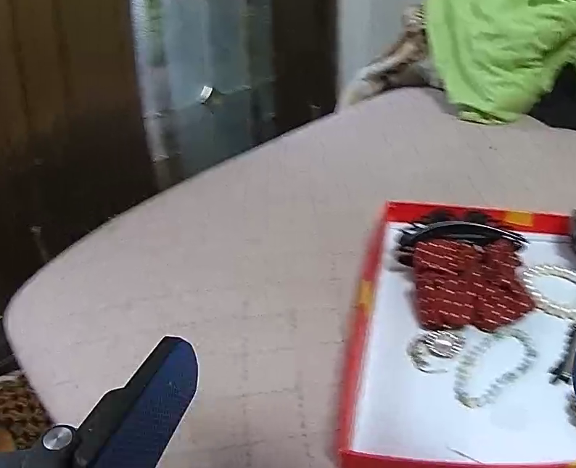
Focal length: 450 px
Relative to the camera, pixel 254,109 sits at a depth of 104.9 centimetres.
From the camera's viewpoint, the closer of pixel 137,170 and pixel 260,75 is pixel 137,170.
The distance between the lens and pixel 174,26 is 81.5 centimetres.
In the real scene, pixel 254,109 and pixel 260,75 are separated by 8.5 centimetres, point to point.
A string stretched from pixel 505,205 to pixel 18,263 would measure 80.0 centimetres.
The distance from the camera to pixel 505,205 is 44.6 centimetres.
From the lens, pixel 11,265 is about 71.5 centimetres away.
